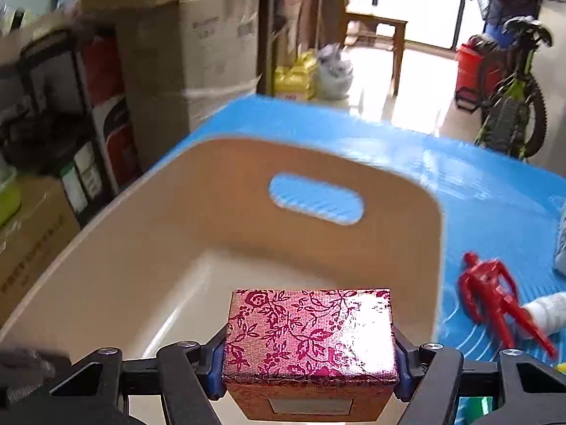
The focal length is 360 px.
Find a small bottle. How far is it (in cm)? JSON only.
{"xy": [551, 311], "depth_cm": 27.1}
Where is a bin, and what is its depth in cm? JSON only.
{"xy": [128, 256], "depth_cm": 23.2}
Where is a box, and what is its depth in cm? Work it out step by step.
Pixel: (311, 333)
Endpoints: (224, 355), (394, 355)
Apparent span = 394 - 224 = 170 px
Real span ≈ 5.0 cm
Distance from the camera = focal length × real span / apparent span = 360 × 5.0 / 170 = 10.6 cm
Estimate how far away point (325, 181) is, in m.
0.279
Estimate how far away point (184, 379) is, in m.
0.077
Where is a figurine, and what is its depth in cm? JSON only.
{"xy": [493, 294], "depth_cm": 29.9}
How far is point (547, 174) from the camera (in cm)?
50.7
